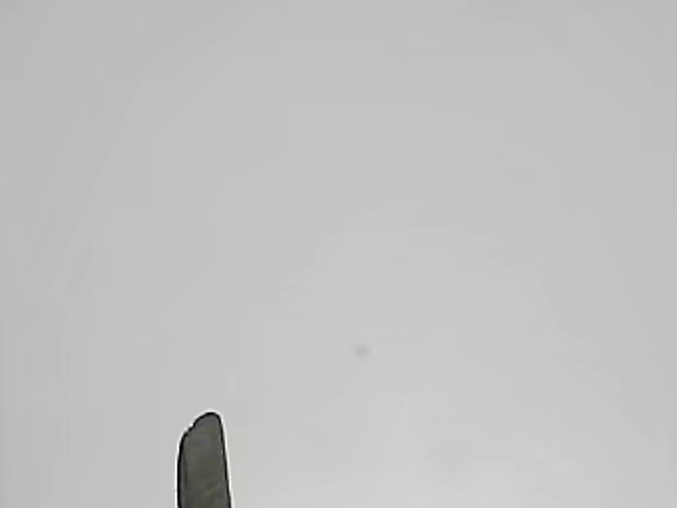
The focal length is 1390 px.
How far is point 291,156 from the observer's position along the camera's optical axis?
13.44 inches

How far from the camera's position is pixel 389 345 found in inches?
12.36

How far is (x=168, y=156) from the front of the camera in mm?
345

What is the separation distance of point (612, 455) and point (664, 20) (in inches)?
4.82

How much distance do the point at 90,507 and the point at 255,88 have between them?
4.59 inches

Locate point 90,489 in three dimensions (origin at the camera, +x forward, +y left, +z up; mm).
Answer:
(305, 57, -53)

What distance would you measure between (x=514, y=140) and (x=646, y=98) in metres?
0.04

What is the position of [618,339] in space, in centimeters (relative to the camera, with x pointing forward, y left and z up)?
(30.8, -6.3, -1.9)

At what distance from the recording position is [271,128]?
1.135 ft

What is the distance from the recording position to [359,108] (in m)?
0.35

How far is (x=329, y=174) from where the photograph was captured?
33.8 cm

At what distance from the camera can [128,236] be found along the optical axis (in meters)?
0.34

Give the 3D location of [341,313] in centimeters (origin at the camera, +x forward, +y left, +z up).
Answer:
(31.9, -0.1, -1.4)

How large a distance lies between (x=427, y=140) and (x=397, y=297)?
0.04 metres

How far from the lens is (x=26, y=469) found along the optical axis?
30.9 cm

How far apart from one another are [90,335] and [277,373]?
0.05m

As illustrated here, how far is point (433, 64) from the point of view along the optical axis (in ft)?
1.15

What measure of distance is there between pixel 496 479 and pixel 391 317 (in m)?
0.05
